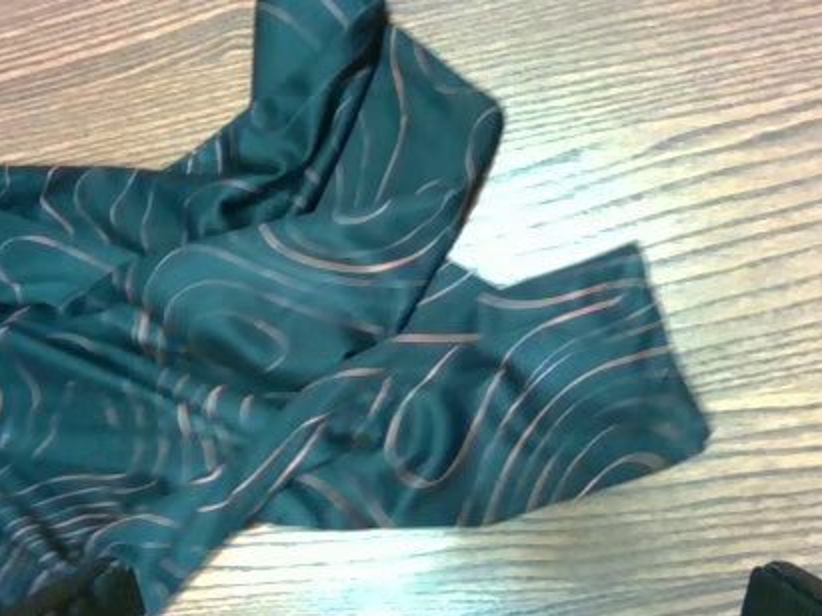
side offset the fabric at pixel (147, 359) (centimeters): left by 13.8
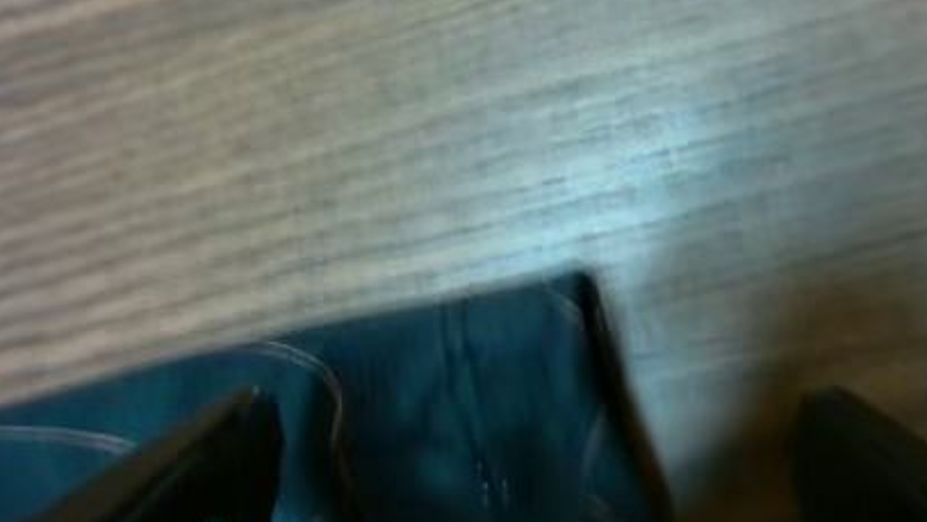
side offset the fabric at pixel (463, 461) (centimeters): left by 1.0
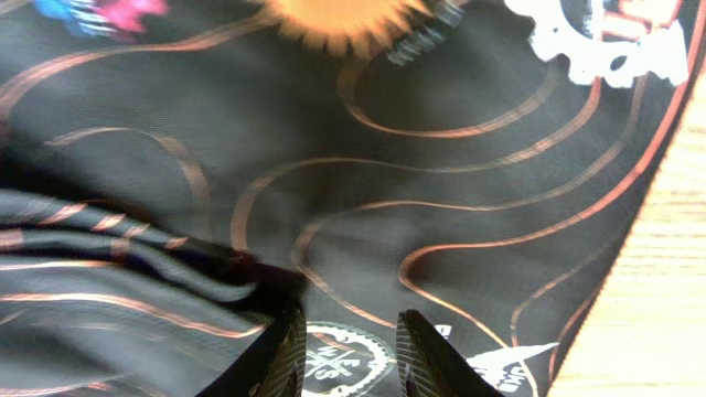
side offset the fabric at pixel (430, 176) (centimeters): right by 2.1
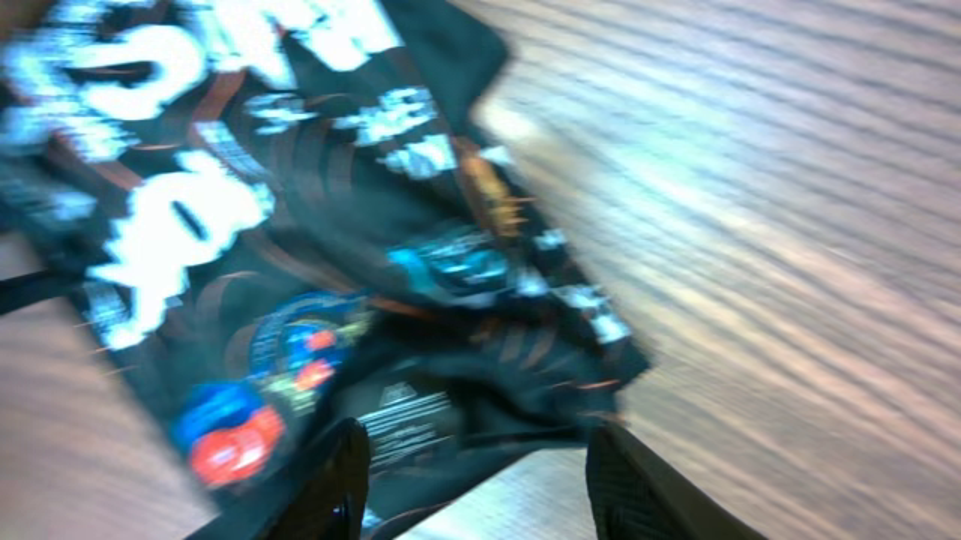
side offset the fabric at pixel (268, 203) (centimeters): left by 8.1
